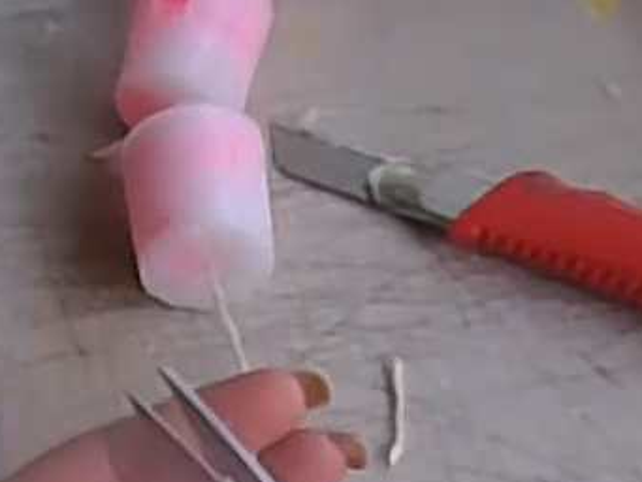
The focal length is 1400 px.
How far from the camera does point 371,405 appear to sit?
0.356 metres

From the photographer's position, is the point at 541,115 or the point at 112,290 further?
the point at 541,115

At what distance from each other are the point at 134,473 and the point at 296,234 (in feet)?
0.380

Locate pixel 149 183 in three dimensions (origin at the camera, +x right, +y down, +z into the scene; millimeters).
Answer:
(-43, -14, 350)

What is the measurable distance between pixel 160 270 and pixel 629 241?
120mm

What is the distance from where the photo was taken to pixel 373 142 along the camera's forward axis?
0.403 meters

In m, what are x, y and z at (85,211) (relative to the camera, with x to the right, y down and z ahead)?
(-0.065, -0.008, 0.385)

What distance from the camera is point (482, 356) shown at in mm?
367

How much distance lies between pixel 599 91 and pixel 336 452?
17.9 centimetres

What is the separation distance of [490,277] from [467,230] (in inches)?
0.58

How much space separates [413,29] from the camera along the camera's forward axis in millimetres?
430

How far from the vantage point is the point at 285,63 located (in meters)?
0.418

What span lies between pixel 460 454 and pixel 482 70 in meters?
0.126

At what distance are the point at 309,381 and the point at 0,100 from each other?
0.546 ft

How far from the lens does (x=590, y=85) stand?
1.382 ft

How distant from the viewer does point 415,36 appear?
42.8 cm

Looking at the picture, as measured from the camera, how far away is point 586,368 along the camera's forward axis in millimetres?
367

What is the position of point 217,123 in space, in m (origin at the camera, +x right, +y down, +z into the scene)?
(-0.026, -0.030, 0.357)

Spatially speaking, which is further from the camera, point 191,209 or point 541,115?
point 541,115

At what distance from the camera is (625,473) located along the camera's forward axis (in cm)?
35.2
